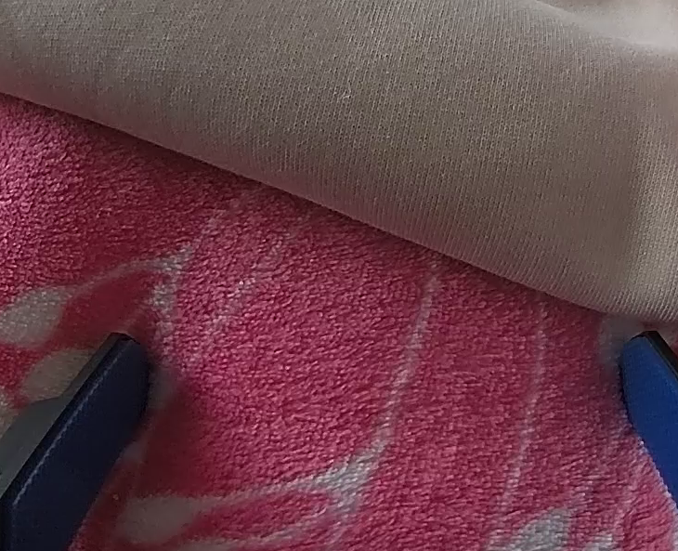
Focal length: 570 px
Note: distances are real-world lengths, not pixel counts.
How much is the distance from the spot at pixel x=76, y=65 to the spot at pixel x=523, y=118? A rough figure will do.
approx 0.09 m
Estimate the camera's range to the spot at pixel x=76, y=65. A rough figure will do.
Somewhere near 0.10 m.
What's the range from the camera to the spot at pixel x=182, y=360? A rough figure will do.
That's 0.11 m.
